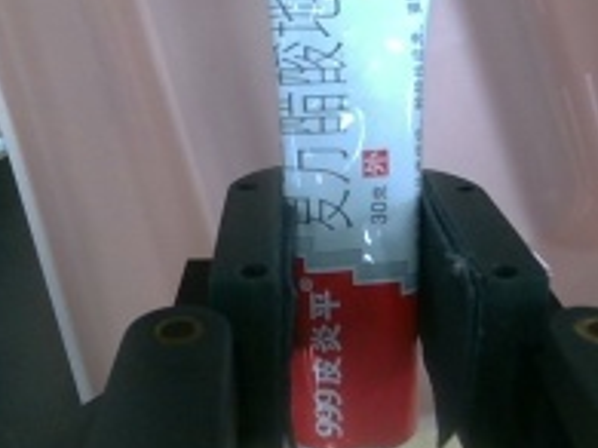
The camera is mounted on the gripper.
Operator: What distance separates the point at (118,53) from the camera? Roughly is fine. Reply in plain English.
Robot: Somewhere near 253 millimeters.
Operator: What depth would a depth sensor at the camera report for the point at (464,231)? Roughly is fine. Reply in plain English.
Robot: Estimated at 87 millimeters.
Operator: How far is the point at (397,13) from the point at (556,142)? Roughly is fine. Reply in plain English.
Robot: Best guess: 195 millimeters.
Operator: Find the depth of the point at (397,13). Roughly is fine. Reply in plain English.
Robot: Looks like 85 millimeters.
